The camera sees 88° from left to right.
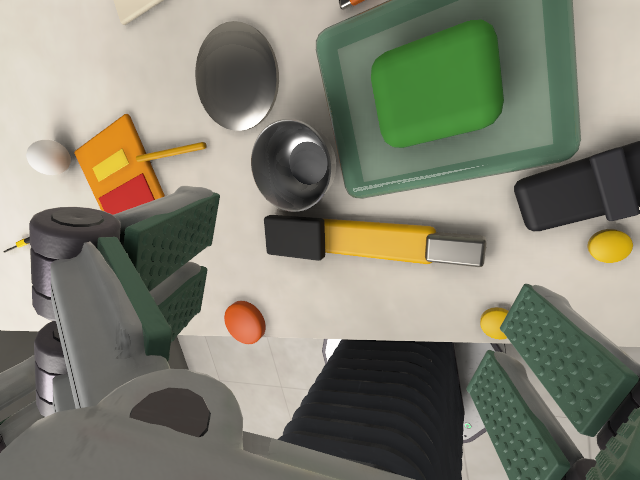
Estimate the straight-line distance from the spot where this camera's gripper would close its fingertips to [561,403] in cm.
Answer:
6.9

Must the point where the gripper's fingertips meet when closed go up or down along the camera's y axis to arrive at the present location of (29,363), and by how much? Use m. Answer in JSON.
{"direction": "down", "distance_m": 0.065}

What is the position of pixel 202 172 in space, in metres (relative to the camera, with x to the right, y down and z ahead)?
(-0.172, -0.099, 0.485)

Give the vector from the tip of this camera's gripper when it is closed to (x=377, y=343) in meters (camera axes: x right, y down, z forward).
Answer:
(0.138, 0.248, 0.738)

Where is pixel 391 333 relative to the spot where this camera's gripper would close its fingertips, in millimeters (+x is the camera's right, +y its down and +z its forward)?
(82, 101, 308)

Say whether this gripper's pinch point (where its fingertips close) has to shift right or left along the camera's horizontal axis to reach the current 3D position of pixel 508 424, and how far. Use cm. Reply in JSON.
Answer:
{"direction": "right", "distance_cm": 4.8}

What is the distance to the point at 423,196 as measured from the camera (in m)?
0.369

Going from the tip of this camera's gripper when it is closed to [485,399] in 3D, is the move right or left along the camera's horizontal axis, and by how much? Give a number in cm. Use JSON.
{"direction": "right", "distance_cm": 4.9}

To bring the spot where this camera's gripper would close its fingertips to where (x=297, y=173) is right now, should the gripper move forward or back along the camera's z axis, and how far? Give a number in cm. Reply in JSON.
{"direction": "forward", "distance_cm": 28.9}

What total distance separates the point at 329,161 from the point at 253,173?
9.7 centimetres

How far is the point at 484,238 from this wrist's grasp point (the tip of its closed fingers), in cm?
26.7

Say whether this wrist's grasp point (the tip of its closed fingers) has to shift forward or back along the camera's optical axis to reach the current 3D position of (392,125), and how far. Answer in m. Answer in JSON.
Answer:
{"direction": "forward", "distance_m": 0.184}

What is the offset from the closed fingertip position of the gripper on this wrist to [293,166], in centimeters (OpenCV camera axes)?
(-4.5, -11.4, 28.8)

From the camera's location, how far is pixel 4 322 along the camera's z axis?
918 mm

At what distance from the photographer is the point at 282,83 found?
397 mm

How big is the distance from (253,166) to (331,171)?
96 mm

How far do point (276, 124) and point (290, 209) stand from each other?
0.093 m

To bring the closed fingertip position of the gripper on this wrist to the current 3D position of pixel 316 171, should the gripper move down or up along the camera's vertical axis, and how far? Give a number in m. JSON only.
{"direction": "up", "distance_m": 0.106}

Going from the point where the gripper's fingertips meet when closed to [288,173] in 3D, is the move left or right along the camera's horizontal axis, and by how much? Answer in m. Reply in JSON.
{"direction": "left", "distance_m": 0.052}

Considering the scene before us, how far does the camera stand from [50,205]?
2.187 feet
